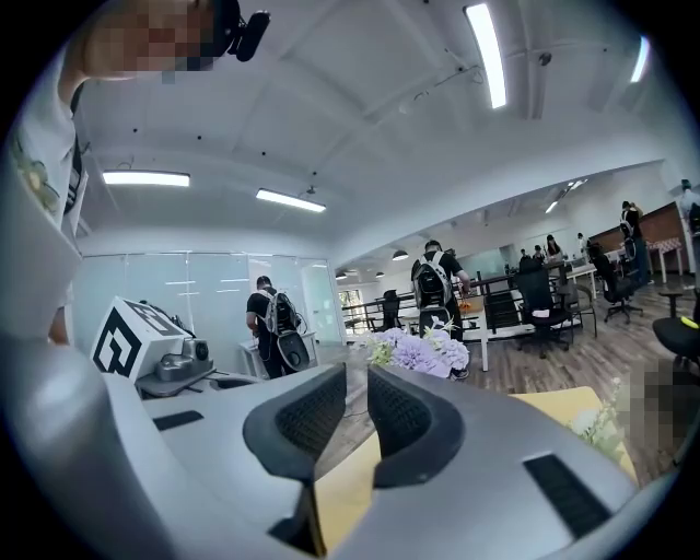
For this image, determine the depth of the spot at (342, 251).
Looks like 457.9cm.
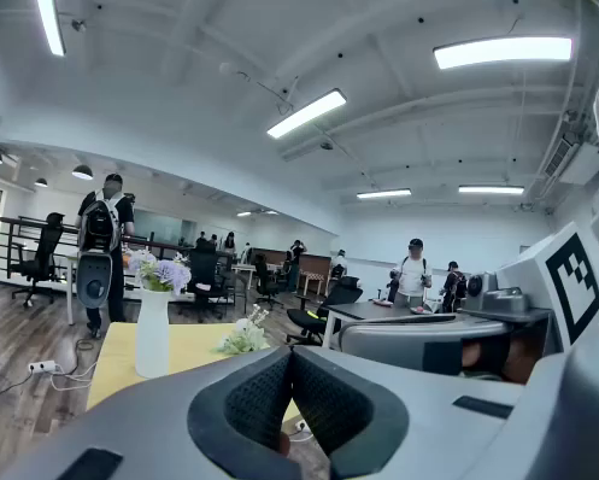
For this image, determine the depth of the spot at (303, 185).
Looks like 505.4cm.
